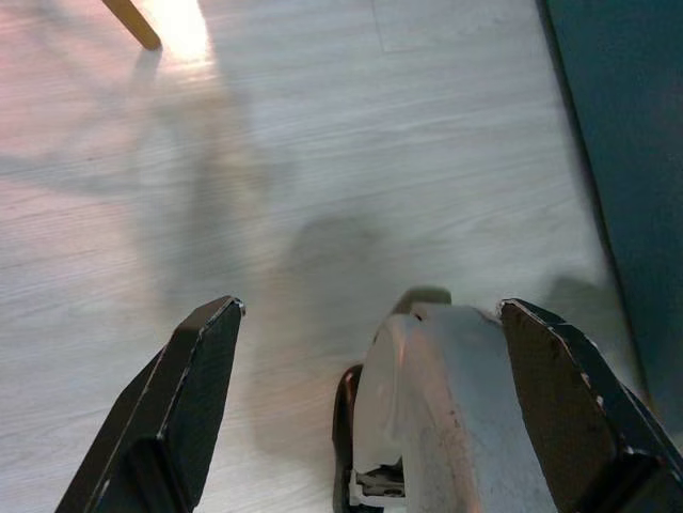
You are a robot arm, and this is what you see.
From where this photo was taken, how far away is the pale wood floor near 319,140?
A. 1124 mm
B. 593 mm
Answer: B
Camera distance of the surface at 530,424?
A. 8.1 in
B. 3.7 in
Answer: B
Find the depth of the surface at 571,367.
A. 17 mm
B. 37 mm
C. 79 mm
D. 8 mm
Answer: C
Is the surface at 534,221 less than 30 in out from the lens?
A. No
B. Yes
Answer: B
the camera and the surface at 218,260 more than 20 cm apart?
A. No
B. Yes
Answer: B
